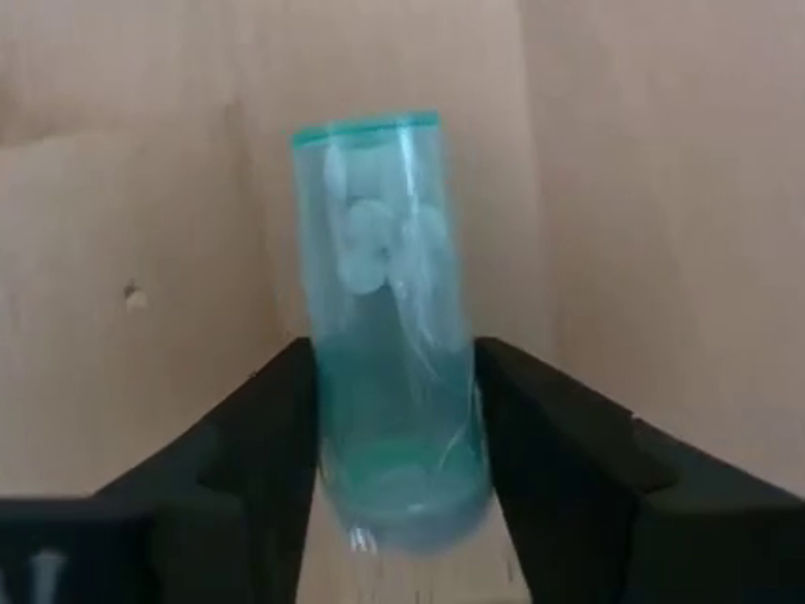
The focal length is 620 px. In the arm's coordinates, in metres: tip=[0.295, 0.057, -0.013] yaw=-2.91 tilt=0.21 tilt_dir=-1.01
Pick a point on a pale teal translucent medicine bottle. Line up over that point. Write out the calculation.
Pale teal translucent medicine bottle: at (381, 283)
Going straight down, the gripper lands at: (404, 365)
Error right in the image ≈ -0.005 m
Error up in the image ≈ 0.020 m
Image right, in the arm's axes = (cos(yaw), sin(yaw)) = (cos(-2.91), sin(-2.91)) = (-0.973, -0.230)
Image up, in the arm's axes = (-sin(yaw), cos(yaw)) = (0.230, -0.973)
Move = error right * image right + error up * image up = -0.005 * (-0.973, -0.230) + 0.020 * (0.230, -0.973) = (0.009, -0.018) m
Target = tip + move = (0.295, 0.057) + (0.009, -0.018) = (0.304, 0.039) m
Length of the move = sqrt(0.009^2 + (-0.018)^2) = 0.02012 m
Lined up before moving (within 0.02 m)? 0.02012 >= 0.02, so no
